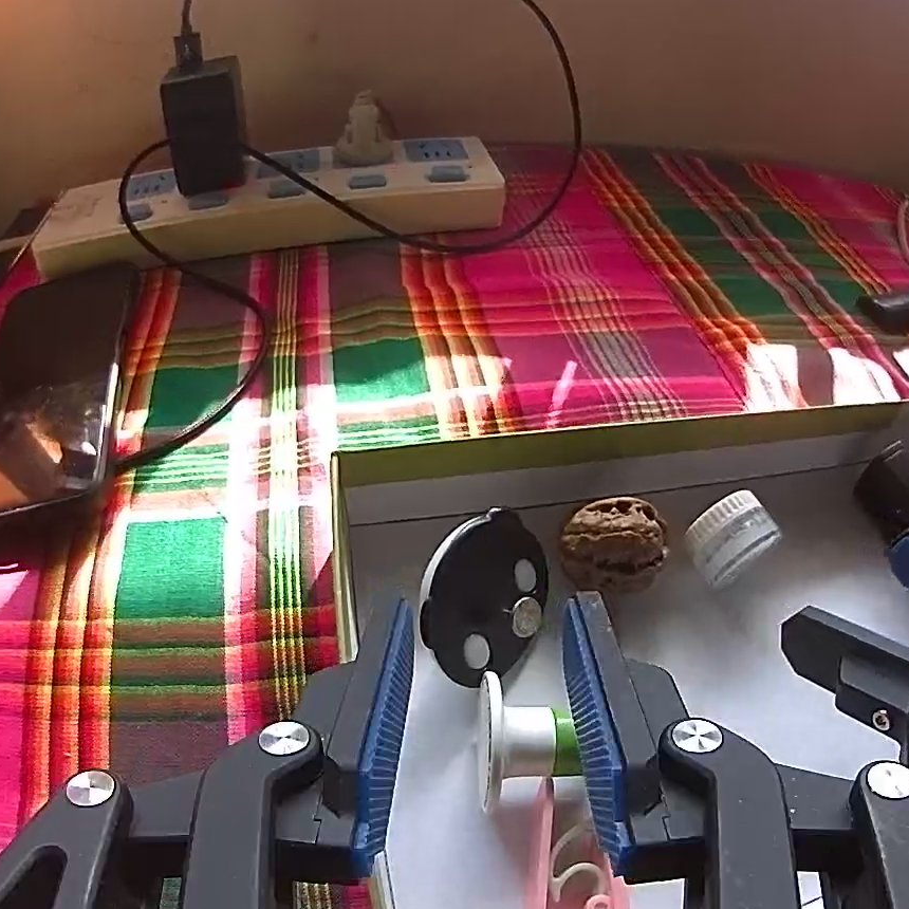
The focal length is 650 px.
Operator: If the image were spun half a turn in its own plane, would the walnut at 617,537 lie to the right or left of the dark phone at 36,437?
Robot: left
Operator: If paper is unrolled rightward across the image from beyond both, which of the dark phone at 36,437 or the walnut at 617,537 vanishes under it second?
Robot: the walnut
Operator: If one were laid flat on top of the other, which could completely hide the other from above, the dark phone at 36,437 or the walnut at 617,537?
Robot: the dark phone
